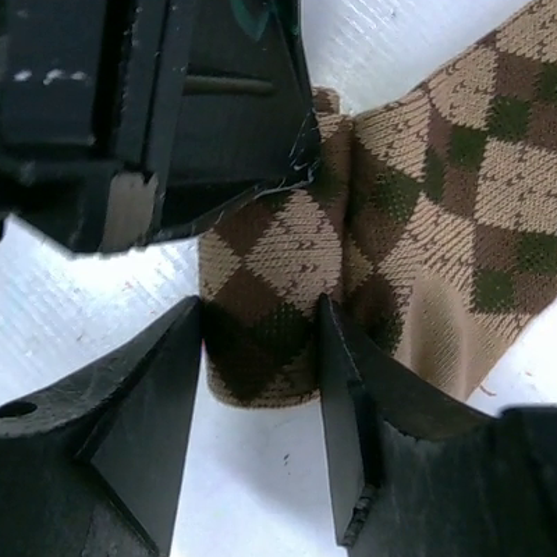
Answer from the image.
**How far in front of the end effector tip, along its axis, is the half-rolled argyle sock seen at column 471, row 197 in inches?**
1.2 inches

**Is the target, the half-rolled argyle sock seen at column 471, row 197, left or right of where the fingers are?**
right

